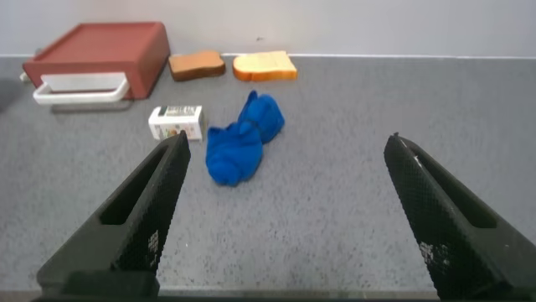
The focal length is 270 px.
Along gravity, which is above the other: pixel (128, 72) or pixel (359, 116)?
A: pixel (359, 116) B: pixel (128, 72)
B
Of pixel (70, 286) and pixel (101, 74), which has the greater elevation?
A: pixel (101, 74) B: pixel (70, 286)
B
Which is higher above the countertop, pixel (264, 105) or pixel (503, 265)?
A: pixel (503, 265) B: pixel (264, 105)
A
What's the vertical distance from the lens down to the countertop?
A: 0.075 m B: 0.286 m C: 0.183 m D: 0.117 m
B
